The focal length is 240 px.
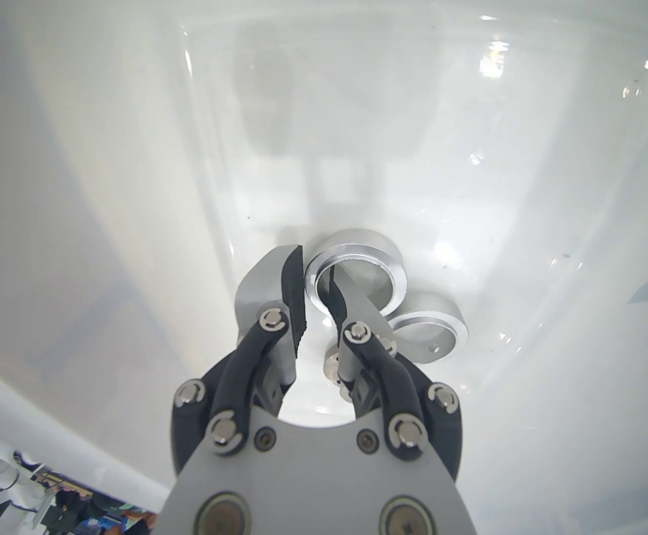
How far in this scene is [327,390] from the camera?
0.209m

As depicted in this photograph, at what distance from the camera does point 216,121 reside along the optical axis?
0.309 ft

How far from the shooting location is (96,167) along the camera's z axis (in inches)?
4.45

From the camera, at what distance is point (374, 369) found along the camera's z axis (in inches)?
3.01

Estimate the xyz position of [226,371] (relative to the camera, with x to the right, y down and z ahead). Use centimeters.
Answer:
(-2.8, 3.1, 7.4)

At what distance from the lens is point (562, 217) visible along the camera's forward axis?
96 mm

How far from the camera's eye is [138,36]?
79mm

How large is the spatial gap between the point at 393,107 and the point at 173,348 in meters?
0.221

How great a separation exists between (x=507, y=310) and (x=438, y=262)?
53 millimetres

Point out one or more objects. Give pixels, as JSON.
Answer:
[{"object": "clear tray", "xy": [189, 55]}]

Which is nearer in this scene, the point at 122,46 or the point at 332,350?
the point at 122,46

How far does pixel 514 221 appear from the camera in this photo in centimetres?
10.0

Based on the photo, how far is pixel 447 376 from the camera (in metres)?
0.172

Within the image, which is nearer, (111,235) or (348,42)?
(348,42)

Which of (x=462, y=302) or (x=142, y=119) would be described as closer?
(x=142, y=119)

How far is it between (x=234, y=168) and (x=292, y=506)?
0.114m

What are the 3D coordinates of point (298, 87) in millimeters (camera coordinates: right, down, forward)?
(-6, -65, 84)

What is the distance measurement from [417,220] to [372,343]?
5.9 cm
